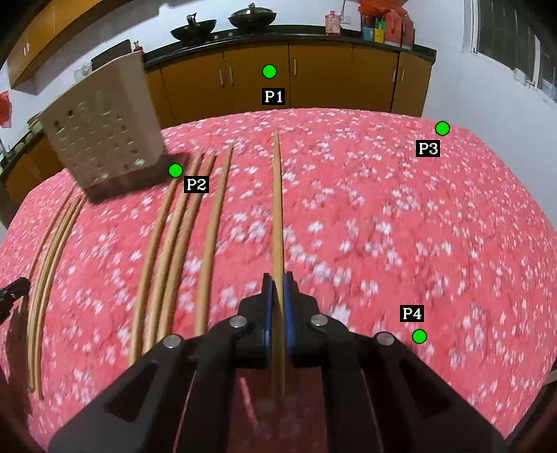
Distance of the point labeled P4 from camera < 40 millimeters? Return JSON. {"result": false}
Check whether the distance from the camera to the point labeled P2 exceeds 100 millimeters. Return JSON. {"result": true}
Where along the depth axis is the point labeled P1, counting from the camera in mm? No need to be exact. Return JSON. {"result_mm": 1024}
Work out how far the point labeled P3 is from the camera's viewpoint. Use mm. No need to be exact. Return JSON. {"result_mm": 314}
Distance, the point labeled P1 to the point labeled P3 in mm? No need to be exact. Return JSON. {"result_mm": 1082}
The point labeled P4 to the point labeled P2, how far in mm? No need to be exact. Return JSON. {"result_mm": 273}
